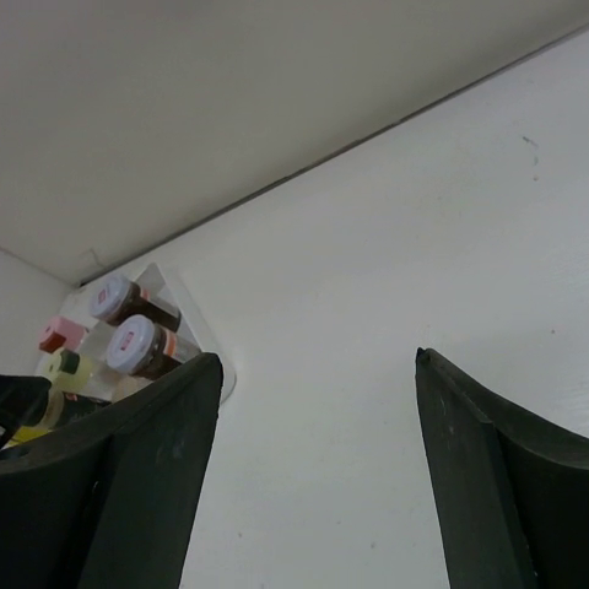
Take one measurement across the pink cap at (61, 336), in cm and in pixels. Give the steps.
Actual span ~ 4.7 cm
Edges: (44, 328), (78, 345)
Span in pixels = sqrt((78 - 44)**2 + (345 - 328)**2) = 38 px
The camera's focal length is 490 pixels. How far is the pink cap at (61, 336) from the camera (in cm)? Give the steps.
Depth = focal length * actual span / span in pixels = 490 * 4.7 / 38 = 60.6 cm
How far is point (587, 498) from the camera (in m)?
0.049
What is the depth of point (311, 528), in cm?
38.2
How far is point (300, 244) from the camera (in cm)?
57.7
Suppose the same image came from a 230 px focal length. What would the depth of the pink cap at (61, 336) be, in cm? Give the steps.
Depth = focal length * actual span / span in pixels = 230 * 4.7 / 38 = 28.4 cm
